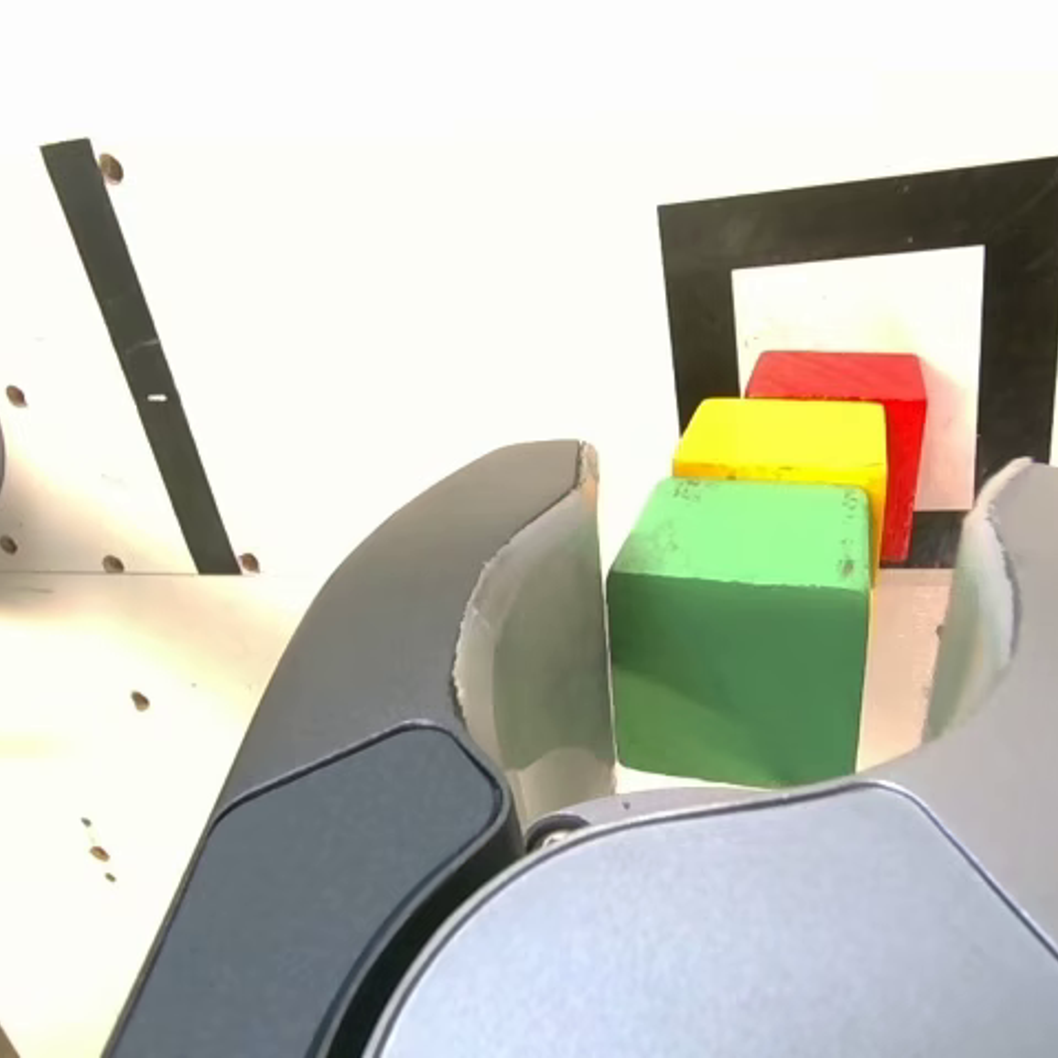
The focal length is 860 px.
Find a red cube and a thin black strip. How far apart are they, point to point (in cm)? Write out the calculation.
Red cube: at (887, 380), depth ≈ 20.3 cm
Thin black strip: at (78, 181), depth ≈ 26.6 cm
Offset across the image ≈ 24.1 cm
Depth offset = 26.6 - 20.3 = 6.3 cm
Distance = √(offset across the image² + depth offset²) = √(24.1² + 6.3²) = 24.9 cm
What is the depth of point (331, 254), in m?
0.254
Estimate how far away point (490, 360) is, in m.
0.255
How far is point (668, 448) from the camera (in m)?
0.251
